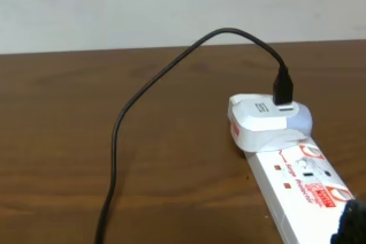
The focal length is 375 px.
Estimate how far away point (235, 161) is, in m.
0.371
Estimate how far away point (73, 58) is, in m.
0.600
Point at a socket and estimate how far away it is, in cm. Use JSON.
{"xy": [299, 190], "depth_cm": 29.8}
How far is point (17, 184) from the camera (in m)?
0.356
